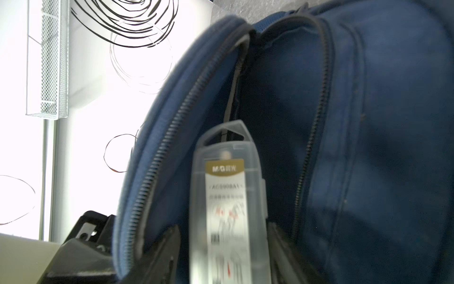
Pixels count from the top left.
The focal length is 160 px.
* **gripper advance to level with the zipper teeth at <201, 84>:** 1 centimeter
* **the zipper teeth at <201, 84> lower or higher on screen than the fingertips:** higher
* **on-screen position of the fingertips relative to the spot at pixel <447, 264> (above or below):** above
